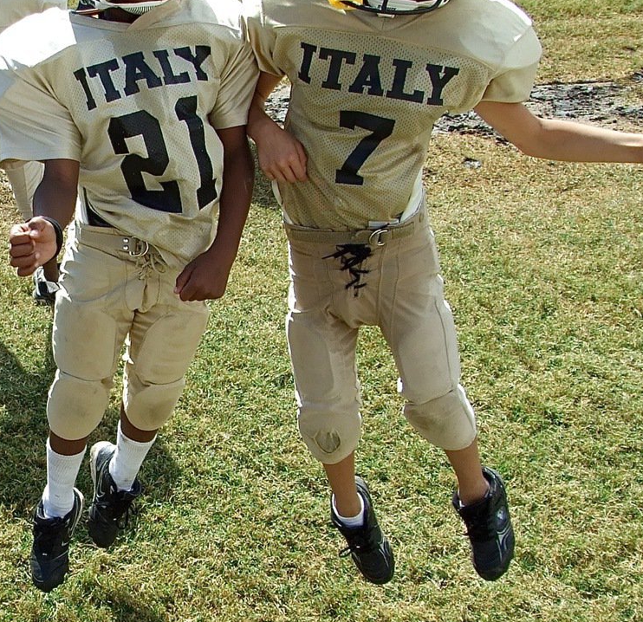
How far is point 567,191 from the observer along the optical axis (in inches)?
215

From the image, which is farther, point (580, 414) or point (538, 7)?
point (538, 7)

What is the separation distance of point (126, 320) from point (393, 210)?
0.81 meters

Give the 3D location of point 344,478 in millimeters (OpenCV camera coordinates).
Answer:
(66, 490, 2816)

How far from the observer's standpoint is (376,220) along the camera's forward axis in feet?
8.71

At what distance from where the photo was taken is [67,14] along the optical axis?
99.2 inches

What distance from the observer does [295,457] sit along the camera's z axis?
3422mm

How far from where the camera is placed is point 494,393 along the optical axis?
12.4ft

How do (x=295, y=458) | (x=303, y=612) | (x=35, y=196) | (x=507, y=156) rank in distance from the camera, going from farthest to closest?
(x=507, y=156) > (x=295, y=458) > (x=303, y=612) > (x=35, y=196)

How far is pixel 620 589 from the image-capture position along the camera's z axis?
296cm

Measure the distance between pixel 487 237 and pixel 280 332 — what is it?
4.43ft

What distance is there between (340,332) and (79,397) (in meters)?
0.77

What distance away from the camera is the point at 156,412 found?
287 centimetres

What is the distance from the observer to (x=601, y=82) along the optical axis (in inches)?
273

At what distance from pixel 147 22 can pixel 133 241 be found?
22.5 inches

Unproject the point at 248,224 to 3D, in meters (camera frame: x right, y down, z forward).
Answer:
(-0.38, -0.45, 4.97)

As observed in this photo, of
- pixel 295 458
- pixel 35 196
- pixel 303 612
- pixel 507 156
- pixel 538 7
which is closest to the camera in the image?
pixel 35 196

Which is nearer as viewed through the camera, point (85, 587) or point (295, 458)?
point (85, 587)

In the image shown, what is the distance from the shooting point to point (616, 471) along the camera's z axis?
3.41 m

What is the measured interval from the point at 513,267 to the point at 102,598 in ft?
8.57

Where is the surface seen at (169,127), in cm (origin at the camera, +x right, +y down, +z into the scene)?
(-40, -48, 251)

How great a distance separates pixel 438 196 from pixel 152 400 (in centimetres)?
290
